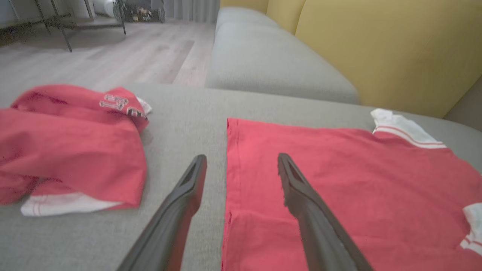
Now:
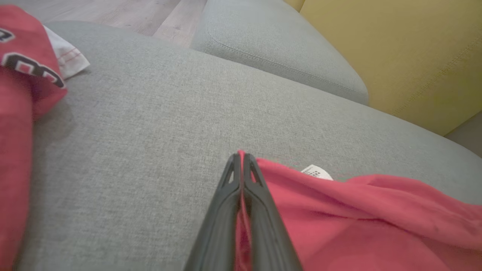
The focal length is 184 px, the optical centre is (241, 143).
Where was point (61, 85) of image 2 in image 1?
[146, 119]
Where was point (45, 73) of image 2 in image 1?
[141, 115]
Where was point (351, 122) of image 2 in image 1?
[318, 117]
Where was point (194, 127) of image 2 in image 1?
[210, 132]
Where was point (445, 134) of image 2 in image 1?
[444, 116]
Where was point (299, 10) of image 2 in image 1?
[294, 33]
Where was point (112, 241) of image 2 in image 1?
[178, 178]
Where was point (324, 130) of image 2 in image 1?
[293, 124]
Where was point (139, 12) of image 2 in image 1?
[162, 61]
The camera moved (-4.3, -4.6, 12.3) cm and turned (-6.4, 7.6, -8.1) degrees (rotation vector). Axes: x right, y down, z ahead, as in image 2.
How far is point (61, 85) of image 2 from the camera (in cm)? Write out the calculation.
Match in image 1: (146, 119)
Lens distortion: too large to triangulate
Estimated depth: about 11.5 cm
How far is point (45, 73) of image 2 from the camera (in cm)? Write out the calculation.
Match in image 1: (141, 115)
Lens distortion: too large to triangulate
Estimated depth: about 10.6 cm
